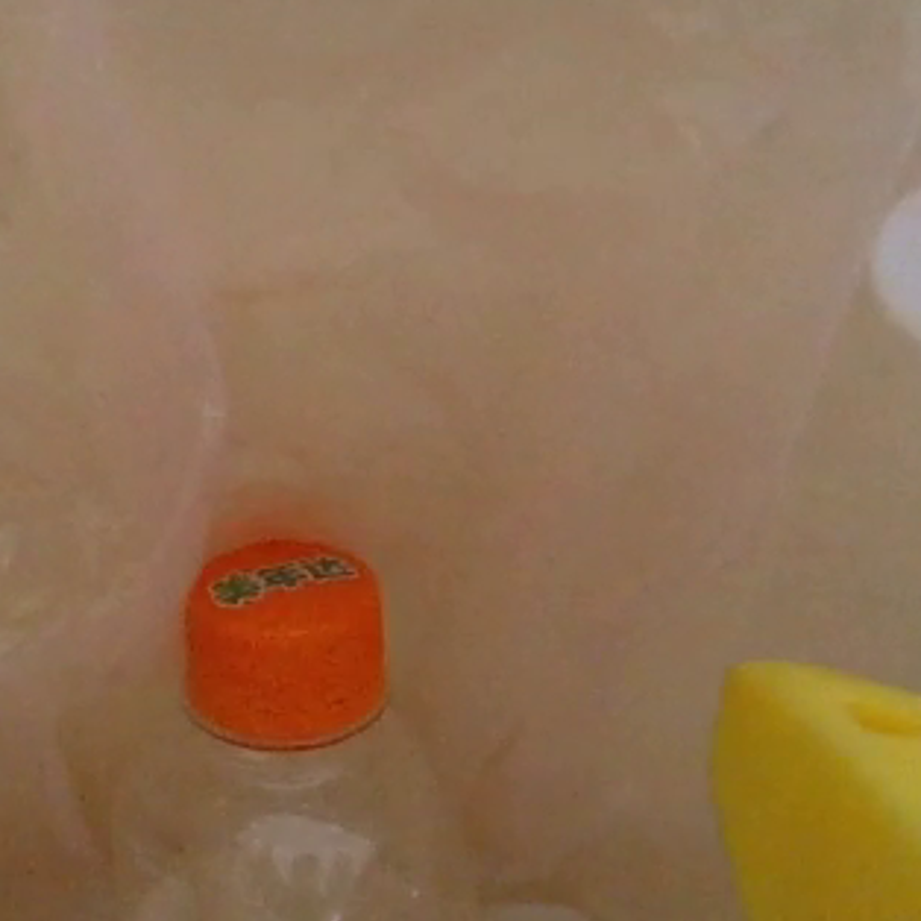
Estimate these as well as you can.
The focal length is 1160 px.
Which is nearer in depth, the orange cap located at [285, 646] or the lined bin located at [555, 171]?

The lined bin

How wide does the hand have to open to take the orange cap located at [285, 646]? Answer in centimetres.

2.9 centimeters

